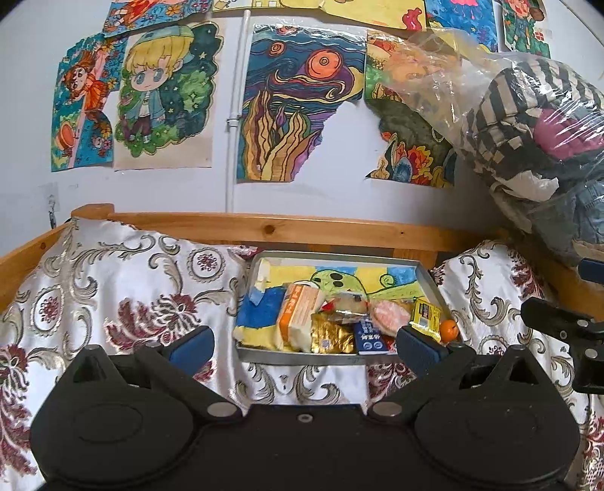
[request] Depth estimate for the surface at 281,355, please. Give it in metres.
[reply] Approximately 0.368 metres.
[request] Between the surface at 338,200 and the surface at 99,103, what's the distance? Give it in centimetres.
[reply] My estimate is 64.5 centimetres.
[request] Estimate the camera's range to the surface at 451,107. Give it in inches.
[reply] 15.6 inches from the camera.
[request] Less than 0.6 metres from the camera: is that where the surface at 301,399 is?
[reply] yes
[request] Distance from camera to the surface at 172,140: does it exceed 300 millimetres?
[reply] yes
